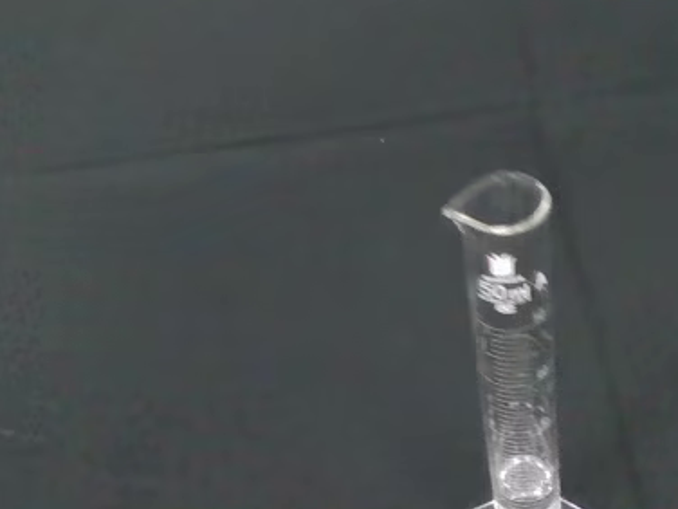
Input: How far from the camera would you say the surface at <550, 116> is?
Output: 67.4 centimeters
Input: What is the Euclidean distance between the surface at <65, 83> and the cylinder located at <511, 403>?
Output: 51.4 centimeters
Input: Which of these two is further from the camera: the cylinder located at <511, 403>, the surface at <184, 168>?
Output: the surface at <184, 168>
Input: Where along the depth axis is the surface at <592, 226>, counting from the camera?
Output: 59.6 centimeters
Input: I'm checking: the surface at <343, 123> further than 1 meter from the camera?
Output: no
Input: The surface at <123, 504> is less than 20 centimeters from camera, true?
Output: no
